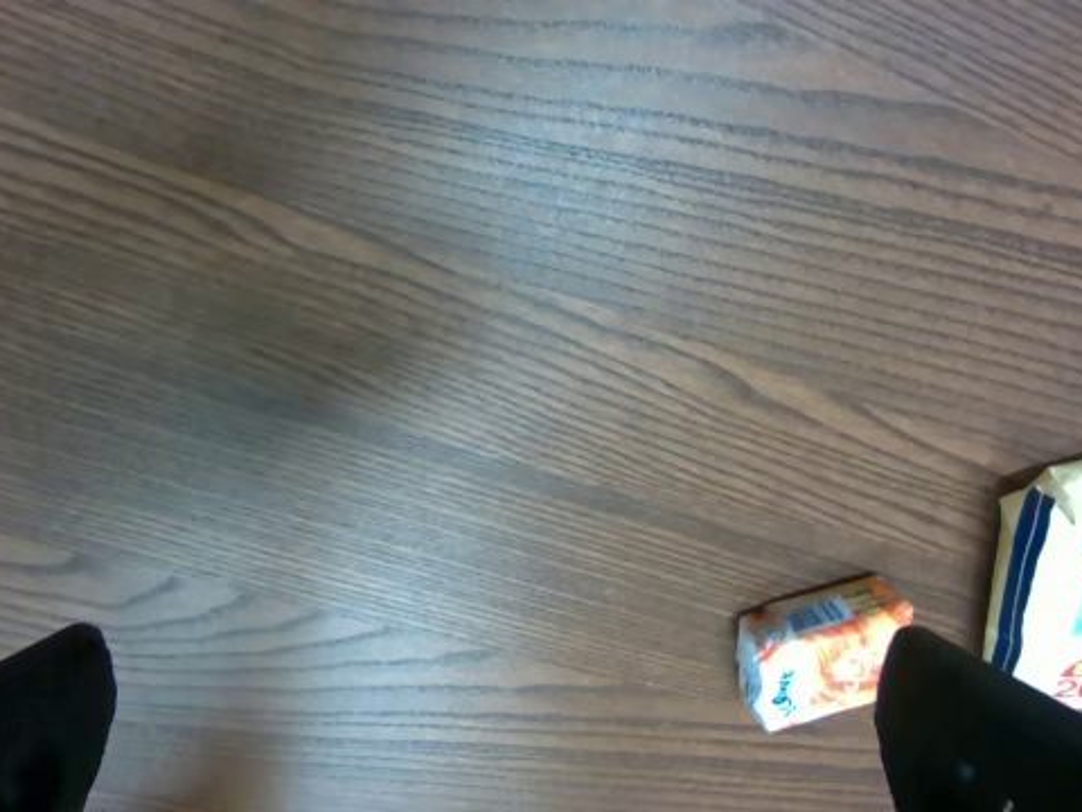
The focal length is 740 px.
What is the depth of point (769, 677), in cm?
32.6
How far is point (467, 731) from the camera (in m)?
0.353
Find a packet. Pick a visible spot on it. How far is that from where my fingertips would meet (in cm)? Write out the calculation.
Where the fingertips would meet: pixel (474, 667), depth ≈ 9.5 cm
Packet: pixel (812, 643), depth ≈ 32.3 cm
Ahead = object depth − fingertip depth = 32.3 − 9.5 = 22.8 cm
Right of the fingertips ≈ 14.7 cm
Down from the fingertips ≈ 7.1 cm
Straight-line distance = √(ahead² + right² + down²) = √(22.8² + 14.7² + 7.1²) = 28.0 cm
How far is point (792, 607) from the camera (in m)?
0.342
